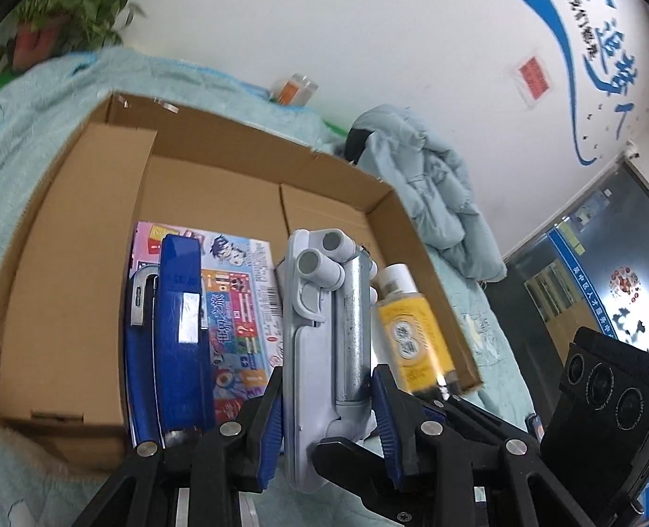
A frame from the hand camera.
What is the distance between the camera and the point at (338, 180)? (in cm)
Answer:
About 44.4 cm from the camera.
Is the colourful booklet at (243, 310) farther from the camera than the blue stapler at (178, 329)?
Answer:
yes
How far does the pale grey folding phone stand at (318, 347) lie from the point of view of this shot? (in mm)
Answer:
109 mm, roughly.
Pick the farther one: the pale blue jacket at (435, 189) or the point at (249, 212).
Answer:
The pale blue jacket at (435, 189) is the more distant one.
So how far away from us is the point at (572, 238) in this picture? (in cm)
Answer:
The depth is 181.1 cm.
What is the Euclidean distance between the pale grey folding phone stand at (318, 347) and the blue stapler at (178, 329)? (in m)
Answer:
Close to 0.082 m.
